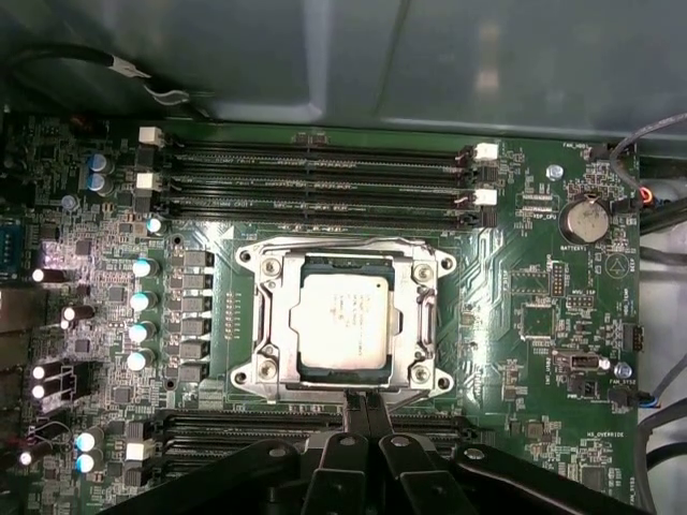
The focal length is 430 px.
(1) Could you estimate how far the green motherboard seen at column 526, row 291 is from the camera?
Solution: 20.6 cm
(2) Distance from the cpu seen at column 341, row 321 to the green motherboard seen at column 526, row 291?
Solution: 9.2 cm
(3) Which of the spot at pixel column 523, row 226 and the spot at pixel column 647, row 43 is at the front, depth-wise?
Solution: the spot at pixel column 647, row 43
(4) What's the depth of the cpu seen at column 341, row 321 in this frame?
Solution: 19.4 cm
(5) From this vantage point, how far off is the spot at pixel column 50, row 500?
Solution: 19.4 cm
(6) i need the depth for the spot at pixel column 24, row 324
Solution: 18.3 cm
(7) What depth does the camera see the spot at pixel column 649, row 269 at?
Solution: 22.7 cm
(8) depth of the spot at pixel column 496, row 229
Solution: 20.7 cm
